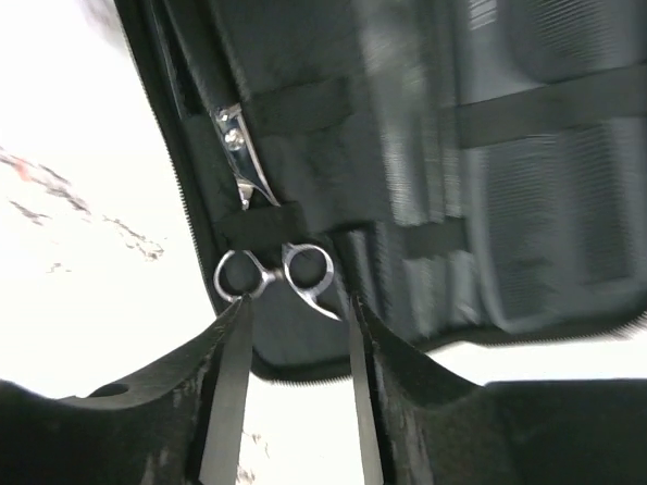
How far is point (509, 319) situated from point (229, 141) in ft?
0.530

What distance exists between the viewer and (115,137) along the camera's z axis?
18.9cm

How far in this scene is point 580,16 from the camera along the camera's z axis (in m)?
0.177

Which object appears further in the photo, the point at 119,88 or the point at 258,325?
the point at 258,325

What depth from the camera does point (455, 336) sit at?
224 mm

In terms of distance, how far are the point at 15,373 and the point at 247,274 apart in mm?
140

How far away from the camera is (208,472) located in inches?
3.28

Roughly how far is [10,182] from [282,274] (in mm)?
131

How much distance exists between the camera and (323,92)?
18.2cm

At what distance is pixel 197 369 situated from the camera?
0.086 meters

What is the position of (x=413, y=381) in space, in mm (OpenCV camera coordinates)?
(17, 26, 78)

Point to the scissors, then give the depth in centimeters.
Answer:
(246, 163), 18.6 centimeters

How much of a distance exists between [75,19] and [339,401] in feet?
0.739

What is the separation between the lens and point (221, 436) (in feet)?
0.310

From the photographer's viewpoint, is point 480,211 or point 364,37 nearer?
point 364,37

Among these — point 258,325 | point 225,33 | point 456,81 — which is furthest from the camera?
point 258,325

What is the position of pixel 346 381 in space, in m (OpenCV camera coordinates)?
(0.013, 0.078, 0.240)

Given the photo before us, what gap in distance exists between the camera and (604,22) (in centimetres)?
17.5
